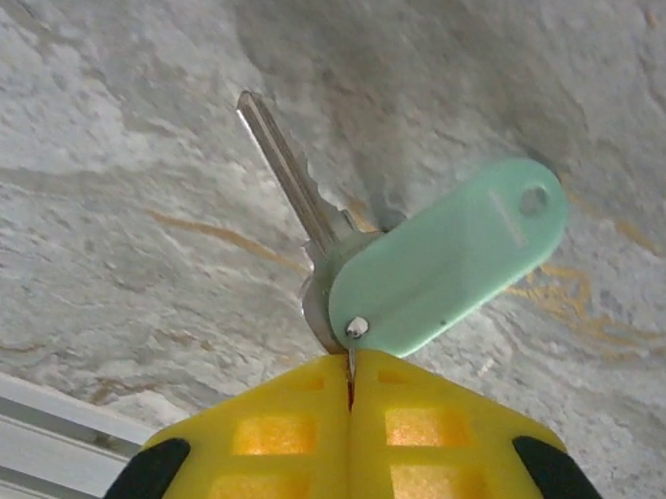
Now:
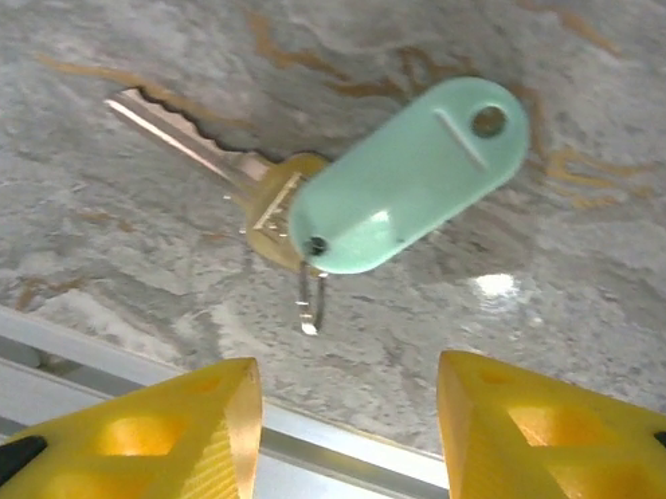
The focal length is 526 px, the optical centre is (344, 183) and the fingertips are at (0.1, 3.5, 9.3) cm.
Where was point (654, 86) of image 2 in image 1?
out of view
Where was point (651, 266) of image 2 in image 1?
[660, 403]
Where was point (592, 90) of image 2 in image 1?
[633, 277]
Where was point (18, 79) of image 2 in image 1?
[125, 227]
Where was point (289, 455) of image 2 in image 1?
out of view
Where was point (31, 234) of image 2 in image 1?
[115, 345]
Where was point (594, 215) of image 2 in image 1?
[619, 364]
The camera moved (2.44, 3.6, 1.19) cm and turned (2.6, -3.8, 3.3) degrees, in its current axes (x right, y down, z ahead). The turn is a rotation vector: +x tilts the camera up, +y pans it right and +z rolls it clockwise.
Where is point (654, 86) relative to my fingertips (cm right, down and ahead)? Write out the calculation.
Same point in image 1: out of view, so can't triangulate
Depth by eye ≈ 8.7 cm
Right of the camera = (x - centre x) × depth / focal length = (654 - 344) × 8.7 / 526 = 5.1 cm
Down from the camera = (y - centre y) × depth / focal length = (86 - 183) × 8.7 / 526 = -1.6 cm
From the fingertips = (right, down, depth) - fingertips = (5.1, -1.6, 8.7) - (0.1, 3.5, 9.3) = (5.0, -5.1, -0.6) cm
Between the fingers? no
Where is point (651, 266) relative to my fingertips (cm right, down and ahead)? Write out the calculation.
Same point in image 1: (660, 403)
Lens distortion: small
Without the rotation = (660, 403) rotated by (-2.6, 3.8, -3.3) degrees = (731, 421)
Shift in y = 421 - 266 = 155 px
Pixels from centre = 421 - 183 = 238 px
Depth = (focal length × move down - pixels from centre × move ahead) / shift = (526 × 3.6 - 238 × 1.19) / 155 = (1893.6 - 283.22) / 155 = 1610.38 / 155 = 10.4 cm
Right of the camera = (x - centre x) × depth / focal length = (651 - 344) × 10.4 / 526 = 6.1 cm
Down from the camera = (y - centre y) × depth / focal length = (266 - 183) × 10.4 / 526 = 1.6 cm
From the fingertips = (right, down, depth) - fingertips = (6.1, 1.6, 10.4) - (0.1, 3.5, 9.3) = (6.0, -1.9, 1.1) cm
Between the fingers? no
